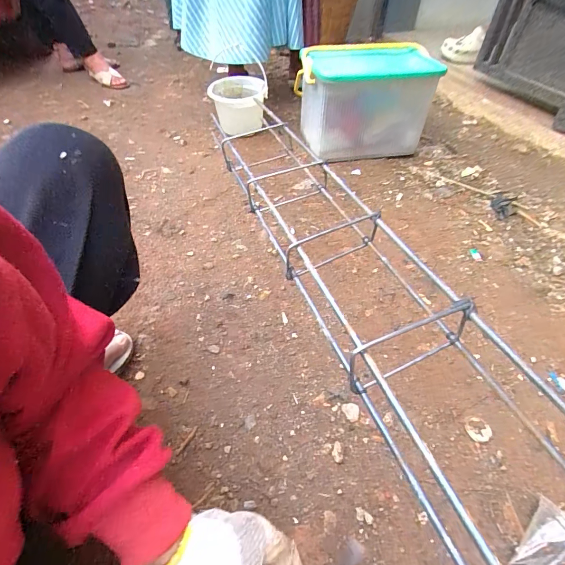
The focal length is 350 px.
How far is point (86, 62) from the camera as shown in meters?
1.648

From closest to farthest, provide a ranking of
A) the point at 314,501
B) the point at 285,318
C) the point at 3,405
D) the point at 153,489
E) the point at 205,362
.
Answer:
the point at 3,405, the point at 153,489, the point at 314,501, the point at 205,362, the point at 285,318

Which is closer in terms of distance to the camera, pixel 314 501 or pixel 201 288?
pixel 314 501

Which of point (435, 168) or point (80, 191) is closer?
point (80, 191)

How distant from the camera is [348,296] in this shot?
678 mm

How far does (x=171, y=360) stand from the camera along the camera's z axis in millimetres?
583

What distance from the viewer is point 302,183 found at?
3.068 ft

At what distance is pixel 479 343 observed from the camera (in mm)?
591

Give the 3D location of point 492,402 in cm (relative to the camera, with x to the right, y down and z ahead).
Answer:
(32.4, 18.5, 53.7)

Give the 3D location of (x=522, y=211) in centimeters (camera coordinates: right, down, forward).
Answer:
(58.0, -17.0, 84.0)

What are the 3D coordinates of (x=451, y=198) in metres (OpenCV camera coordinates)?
(0.431, -0.213, 0.886)

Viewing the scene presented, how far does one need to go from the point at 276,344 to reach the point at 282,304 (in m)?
0.088

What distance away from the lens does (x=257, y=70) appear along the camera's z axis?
1.104 m

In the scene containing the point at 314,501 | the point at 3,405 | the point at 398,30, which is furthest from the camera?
the point at 398,30

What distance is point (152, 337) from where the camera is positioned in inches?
24.11

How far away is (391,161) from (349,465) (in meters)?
0.836

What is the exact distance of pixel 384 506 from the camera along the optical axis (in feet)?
1.437

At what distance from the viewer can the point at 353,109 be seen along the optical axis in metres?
0.937

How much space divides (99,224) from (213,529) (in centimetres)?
30.1

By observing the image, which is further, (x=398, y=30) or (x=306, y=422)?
(x=398, y=30)

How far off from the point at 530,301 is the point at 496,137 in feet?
2.231

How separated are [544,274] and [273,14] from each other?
1006 millimetres

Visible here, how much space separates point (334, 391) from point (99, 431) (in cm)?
36.3
